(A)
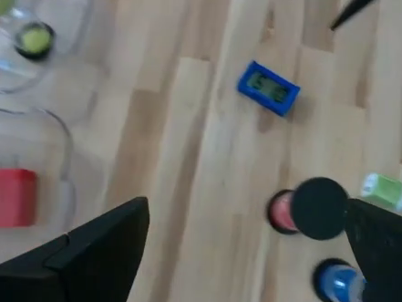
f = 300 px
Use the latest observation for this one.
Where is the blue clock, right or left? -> Right.
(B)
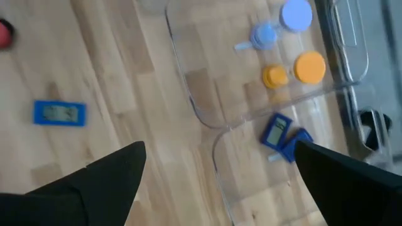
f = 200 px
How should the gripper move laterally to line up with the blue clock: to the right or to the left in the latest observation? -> Left.
